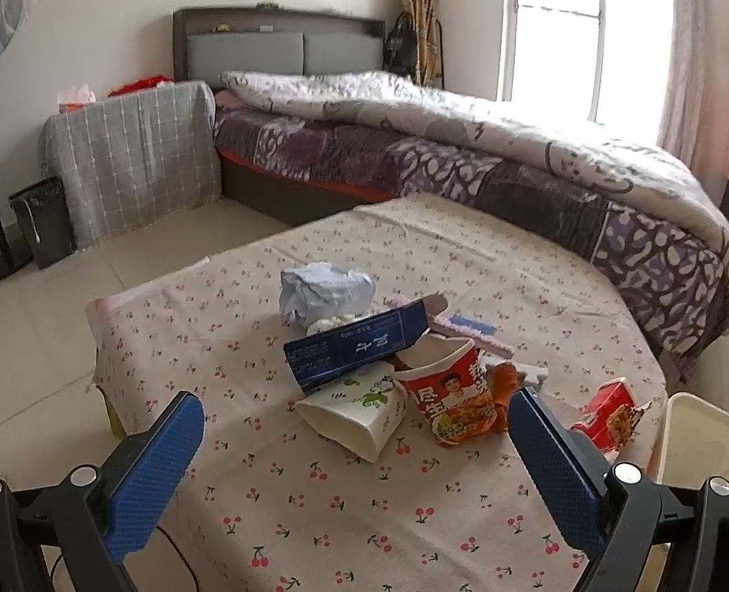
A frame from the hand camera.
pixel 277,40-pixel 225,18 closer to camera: Pixel 225,18
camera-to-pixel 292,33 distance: 176 centimeters
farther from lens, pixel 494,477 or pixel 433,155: Pixel 433,155
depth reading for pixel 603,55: 184 centimeters
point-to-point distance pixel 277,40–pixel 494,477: 218 centimeters
